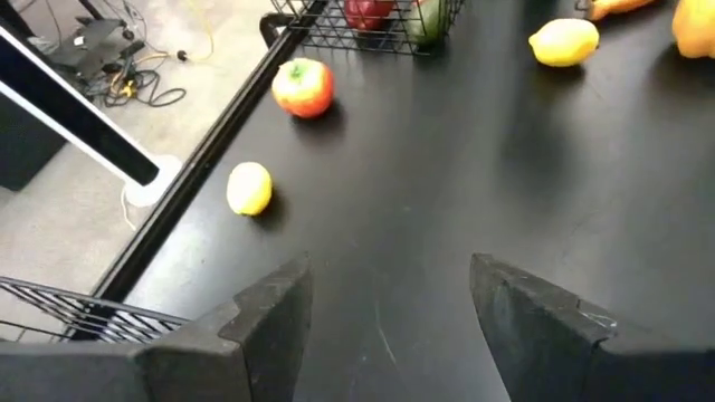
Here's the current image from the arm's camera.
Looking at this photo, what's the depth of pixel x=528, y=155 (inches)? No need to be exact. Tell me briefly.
The camera sees pixel x=528, y=155 at a depth of 15 inches.

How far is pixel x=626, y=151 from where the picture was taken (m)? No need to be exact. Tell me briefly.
Relative to the camera, pixel x=626, y=151 sits at a depth of 0.36 meters.

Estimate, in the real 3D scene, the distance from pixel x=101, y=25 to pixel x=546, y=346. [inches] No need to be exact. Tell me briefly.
Taking depth into account, pixel x=101, y=25 and pixel x=546, y=346 are 145 inches apart.

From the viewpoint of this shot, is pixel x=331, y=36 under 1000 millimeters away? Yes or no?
yes

